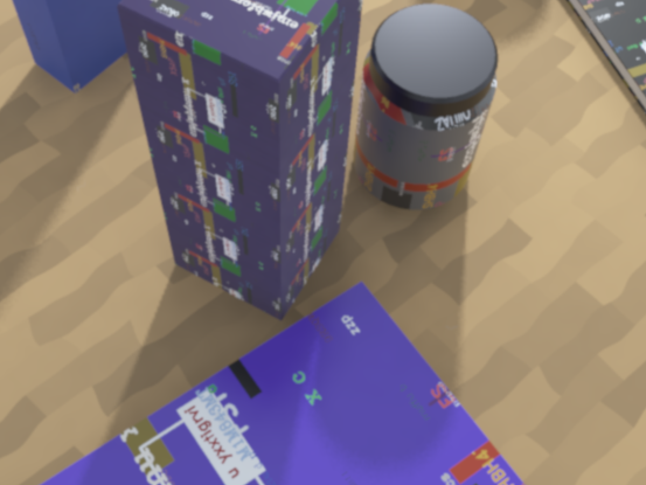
Input: Tell me the distance from the viewpoint to the jar seen at (x=423, y=105). [centimeters] Roughly is fine. Number only.
Output: 45
Input: Need to know the nearer one: the point at (x=235, y=279) or the box seen at (x=248, y=111).
Output: box seen at (x=248, y=111)
Input: Say the depth of the point at (x=335, y=395). [centimeters] Roughly is fine. Number only.
Output: 47
Input: Roughly how much farther back than the point at (x=340, y=330) is the point at (x=599, y=133) (centimeters)? Roughly is fine. Number only.
Output: 8
Input: i need the depth for the point at (x=16, y=36)
[centimeters] Roughly is fine. Number only.
Output: 59
